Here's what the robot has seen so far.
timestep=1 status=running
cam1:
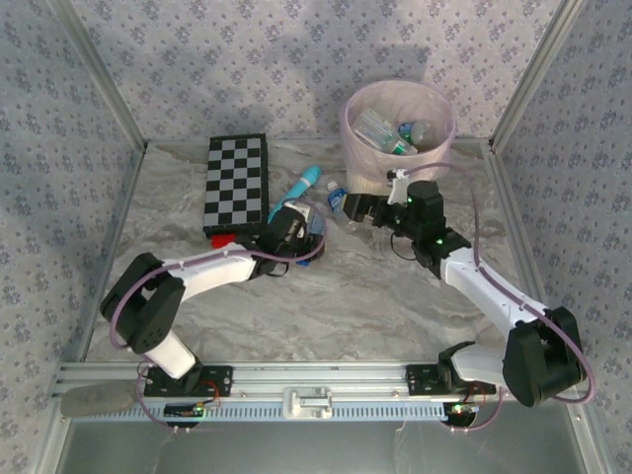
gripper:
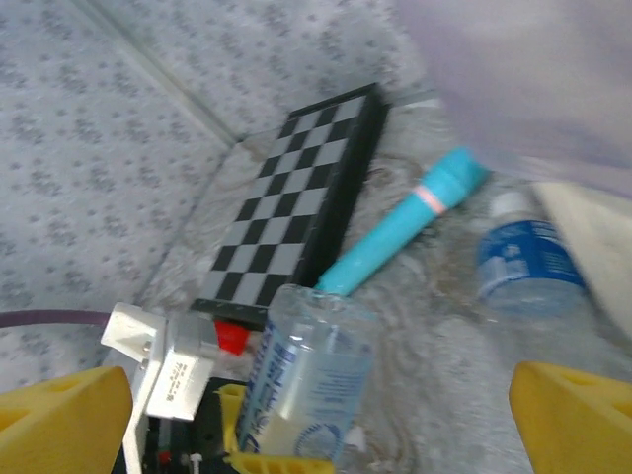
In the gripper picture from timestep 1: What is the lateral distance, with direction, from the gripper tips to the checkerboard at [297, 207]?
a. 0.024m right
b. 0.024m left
b
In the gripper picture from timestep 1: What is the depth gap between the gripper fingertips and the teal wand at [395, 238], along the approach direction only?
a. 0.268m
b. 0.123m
a
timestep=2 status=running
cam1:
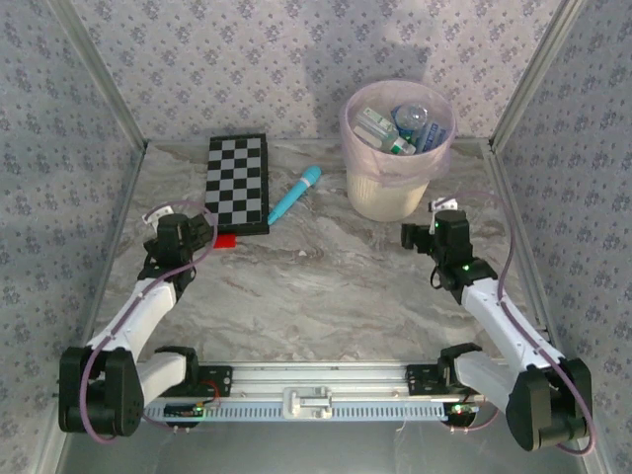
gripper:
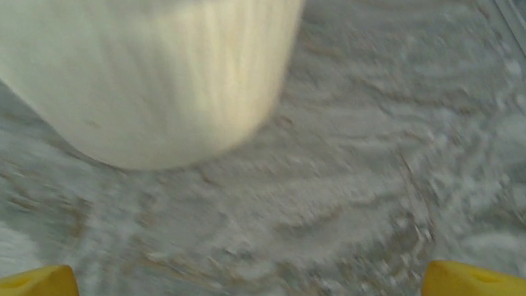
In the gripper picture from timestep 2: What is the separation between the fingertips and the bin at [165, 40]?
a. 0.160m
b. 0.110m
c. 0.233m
b
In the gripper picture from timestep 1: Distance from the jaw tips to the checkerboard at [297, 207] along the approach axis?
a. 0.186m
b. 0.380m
b
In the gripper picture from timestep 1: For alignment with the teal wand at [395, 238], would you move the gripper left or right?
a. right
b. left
a
